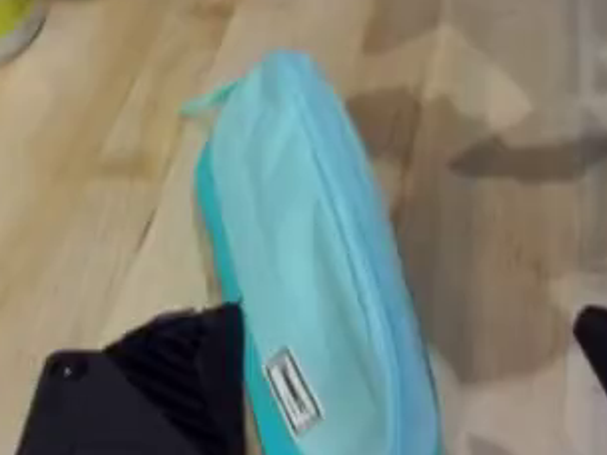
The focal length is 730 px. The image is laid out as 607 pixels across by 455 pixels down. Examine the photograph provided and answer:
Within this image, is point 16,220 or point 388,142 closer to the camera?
point 16,220

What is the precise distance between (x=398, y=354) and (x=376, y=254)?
0.131ft

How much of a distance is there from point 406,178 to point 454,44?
0.387 ft

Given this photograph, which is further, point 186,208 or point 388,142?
point 388,142

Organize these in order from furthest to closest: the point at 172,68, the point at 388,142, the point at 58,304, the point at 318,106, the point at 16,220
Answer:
the point at 172,68 → the point at 388,142 → the point at 16,220 → the point at 58,304 → the point at 318,106

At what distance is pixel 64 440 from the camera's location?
0.119 metres

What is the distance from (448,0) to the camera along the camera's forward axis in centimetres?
51.5

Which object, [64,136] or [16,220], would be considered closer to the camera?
[16,220]

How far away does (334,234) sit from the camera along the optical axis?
0.947ft

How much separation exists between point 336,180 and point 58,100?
24.2 centimetres

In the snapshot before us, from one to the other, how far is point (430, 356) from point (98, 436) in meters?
0.259

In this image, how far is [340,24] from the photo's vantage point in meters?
0.500

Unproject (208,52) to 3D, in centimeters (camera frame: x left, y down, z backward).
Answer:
(6.3, -11.5, -48.6)

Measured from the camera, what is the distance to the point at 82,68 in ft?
1.567

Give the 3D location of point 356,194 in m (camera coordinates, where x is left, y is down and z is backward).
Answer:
(-0.021, -0.013, -0.299)

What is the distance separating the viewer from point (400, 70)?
476 mm

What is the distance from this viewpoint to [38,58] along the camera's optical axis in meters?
0.485

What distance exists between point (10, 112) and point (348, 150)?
25.2 centimetres

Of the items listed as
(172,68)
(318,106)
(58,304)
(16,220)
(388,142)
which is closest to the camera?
(318,106)

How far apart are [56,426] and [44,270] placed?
281 mm

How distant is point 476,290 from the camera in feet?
1.250

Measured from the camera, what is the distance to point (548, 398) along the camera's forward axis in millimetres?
348

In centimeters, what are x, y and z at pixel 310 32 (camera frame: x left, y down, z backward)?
(-0.4, -13.0, -49.7)
